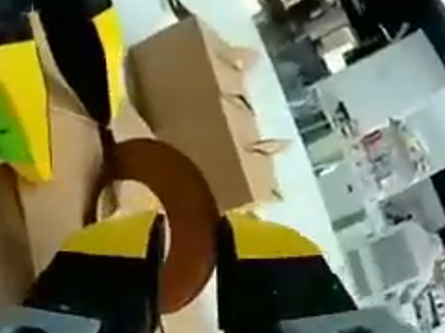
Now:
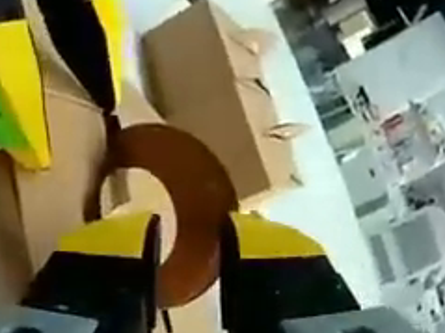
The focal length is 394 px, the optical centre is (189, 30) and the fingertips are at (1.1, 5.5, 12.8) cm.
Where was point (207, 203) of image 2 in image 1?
[196, 215]
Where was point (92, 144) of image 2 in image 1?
[88, 157]
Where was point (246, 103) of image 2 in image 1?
[230, 118]
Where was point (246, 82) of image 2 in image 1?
[231, 99]
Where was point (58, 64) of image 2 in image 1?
[58, 80]
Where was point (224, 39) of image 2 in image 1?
[211, 57]
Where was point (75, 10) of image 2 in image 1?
[78, 29]
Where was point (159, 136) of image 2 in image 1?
[151, 150]
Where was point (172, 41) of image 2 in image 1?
[159, 56]
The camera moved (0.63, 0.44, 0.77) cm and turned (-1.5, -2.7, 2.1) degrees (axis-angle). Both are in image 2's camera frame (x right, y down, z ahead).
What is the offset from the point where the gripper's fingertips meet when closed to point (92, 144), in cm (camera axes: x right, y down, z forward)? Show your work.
In image 1: (88, 157)
Lens distortion: large, but it has little effect on this depth
Corrected for the turn = (88, 157) rotated by (1.5, 2.7, -2.1) degrees = (113, 148)
Parallax in x = 113 − 92 = 21 px
Pixels from centre = 113 − 189 = -76 px
Depth = (focal length × move right − pixels from centre × move ahead) ÷ parallax = (394 × 0.63 − (-76) × 0.77) ÷ 21 = (248.22 − (-58.52)) ÷ 21 = 306.74 ÷ 21 = 14.6 cm
Right of the camera ≈ -3.8 cm
Down from the camera ≈ 4.4 cm
From the fingertips = (right, down, depth) − fingertips = (-3.8, 4.4, 14.6) − (1.1, 5.5, 12.8) = (-4.9, -1.1, 1.8) cm
Would closing now pinch that exact spot? no
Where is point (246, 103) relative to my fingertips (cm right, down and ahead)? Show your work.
In image 1: (230, 118)
Lens distortion: small
Corrected for the turn = (230, 118) rotated by (1.5, 2.7, -2.1) degrees = (252, 106)
Parallax in x = 252 − 246 = 6 px, too small to triangulate
Estimated depth ≈ 32.1 cm
Right of the camera = (x − centre x) × depth ÷ focal length = (246 − 189) × 32.1 ÷ 394 = 4.6 cm
Down from the camera = (y − centre y) × depth ÷ focal length = (103 − 30) × 32.1 ÷ 394 = 5.9 cm
From the fingertips = (right, down, depth) − fingertips = (4.6, 5.9, 32.1) − (1.1, 5.5, 12.8) = (3.5, 0.4, 19.3) cm
Would closing now pinch that exact spot? no
